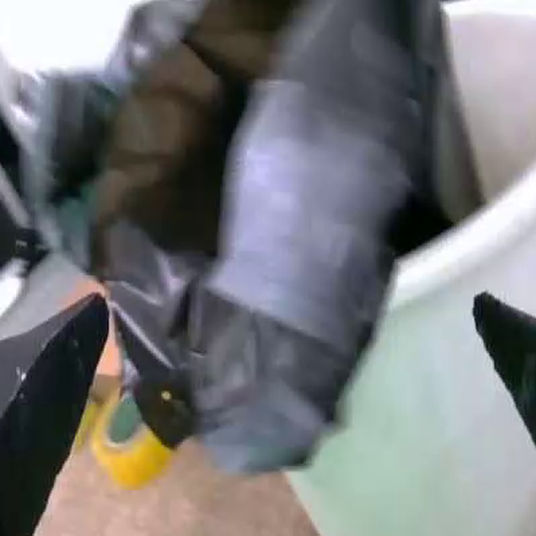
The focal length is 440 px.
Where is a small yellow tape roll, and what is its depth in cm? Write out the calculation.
Pixel: (129, 452)
Edges: (101, 411), (151, 479)
Span in pixels = √((151 − 101)² + (479 − 411)²) = 84 px
True span ≈ 10.8 cm
Depth = focal length × true span ÷ span in pixels = 440 × 10.8 ÷ 84 = 56.6 cm
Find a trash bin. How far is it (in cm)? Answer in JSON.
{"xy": [427, 495], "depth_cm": 24.9}
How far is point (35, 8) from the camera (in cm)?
70.7
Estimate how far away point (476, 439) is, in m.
0.235
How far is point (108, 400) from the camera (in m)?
0.675
